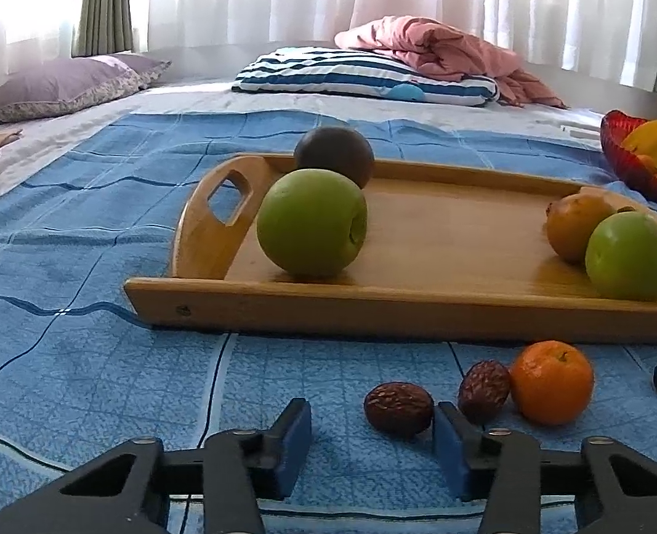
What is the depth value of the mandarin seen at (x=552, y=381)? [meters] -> The depth is 0.159 m.
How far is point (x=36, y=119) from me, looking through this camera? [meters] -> Maybe 1.025 m.
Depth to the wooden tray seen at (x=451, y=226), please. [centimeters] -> 33.4 cm from the camera.
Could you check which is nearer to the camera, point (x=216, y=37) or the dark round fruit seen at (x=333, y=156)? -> The dark round fruit seen at (x=333, y=156) is closer to the camera.
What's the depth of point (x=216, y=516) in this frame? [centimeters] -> 6.6 cm or so.
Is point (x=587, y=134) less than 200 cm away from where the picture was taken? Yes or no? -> Yes
